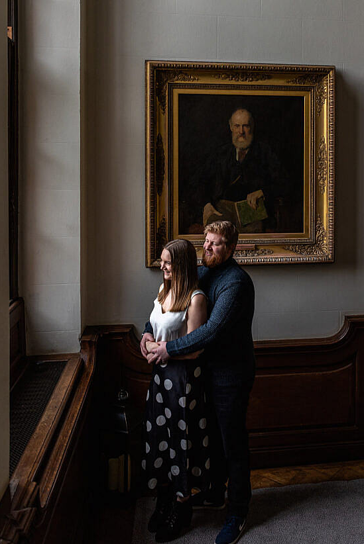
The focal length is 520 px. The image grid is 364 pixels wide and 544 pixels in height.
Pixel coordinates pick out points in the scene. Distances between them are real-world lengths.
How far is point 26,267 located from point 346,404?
2093mm

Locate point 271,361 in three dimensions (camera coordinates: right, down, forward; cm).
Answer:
(55, 55, 315)

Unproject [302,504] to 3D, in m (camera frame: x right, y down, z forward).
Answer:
(0.64, 1.24, 2.77)

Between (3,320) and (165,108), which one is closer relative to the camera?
(3,320)

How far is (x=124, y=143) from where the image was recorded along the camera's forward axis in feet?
9.75

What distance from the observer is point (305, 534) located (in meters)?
2.53

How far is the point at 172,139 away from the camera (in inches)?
117

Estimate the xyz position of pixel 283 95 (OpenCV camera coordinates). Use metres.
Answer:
(0.60, -1.05, 3.04)

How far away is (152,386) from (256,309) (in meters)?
0.93

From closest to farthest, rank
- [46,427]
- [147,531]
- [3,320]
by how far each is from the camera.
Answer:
[3,320] → [46,427] → [147,531]

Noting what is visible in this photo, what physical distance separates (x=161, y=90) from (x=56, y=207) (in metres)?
0.94

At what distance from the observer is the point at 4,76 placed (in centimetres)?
118

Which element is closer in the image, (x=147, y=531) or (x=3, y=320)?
(x=3, y=320)

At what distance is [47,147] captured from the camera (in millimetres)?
2619

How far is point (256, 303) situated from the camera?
3.14 metres

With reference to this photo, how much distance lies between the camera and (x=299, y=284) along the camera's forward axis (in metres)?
3.17

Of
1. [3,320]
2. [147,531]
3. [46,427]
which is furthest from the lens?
[147,531]

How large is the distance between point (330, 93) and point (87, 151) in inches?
57.8

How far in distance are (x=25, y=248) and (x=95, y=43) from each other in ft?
4.06

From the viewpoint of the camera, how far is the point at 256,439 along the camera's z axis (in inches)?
124

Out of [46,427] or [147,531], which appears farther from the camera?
[147,531]

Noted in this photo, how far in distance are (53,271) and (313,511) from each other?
1.84 m

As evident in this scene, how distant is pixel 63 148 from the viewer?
8.64 ft
